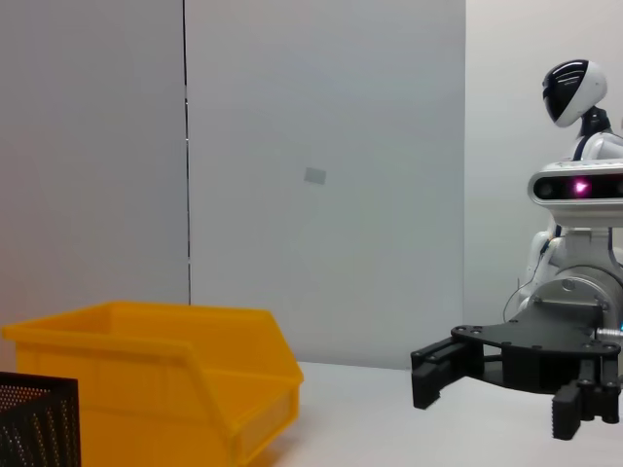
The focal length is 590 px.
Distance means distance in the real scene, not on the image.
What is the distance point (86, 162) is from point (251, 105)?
0.905ft

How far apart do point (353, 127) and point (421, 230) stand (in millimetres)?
168

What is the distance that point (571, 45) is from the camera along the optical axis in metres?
2.357

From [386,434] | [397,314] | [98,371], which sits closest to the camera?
[98,371]

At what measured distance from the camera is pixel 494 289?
8.097 feet

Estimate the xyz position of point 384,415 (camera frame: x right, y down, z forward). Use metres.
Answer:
(0.082, 0.187, 0.618)

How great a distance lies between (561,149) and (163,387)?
2284 millimetres

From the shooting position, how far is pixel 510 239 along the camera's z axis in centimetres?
243.9

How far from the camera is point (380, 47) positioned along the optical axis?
31.72 inches

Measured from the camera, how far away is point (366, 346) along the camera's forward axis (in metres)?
0.821

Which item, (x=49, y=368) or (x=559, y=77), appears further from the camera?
(x=559, y=77)

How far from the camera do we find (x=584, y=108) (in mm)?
1899

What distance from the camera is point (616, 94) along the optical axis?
7.589ft

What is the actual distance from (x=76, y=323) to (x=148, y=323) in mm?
68

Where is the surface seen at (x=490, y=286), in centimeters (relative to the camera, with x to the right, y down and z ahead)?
(76.7, 20.9, 247.2)

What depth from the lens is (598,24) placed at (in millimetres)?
2333

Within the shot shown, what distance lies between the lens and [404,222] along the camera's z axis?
80.3cm

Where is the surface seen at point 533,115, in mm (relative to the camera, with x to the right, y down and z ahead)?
(919, -487, 2404)

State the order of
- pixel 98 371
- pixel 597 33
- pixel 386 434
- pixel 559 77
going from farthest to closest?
pixel 597 33 > pixel 559 77 > pixel 386 434 > pixel 98 371

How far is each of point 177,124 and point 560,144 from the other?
1.944 meters

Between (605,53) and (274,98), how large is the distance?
1.985 meters

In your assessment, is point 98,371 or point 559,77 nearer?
point 98,371

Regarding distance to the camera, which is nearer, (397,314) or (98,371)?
(98,371)
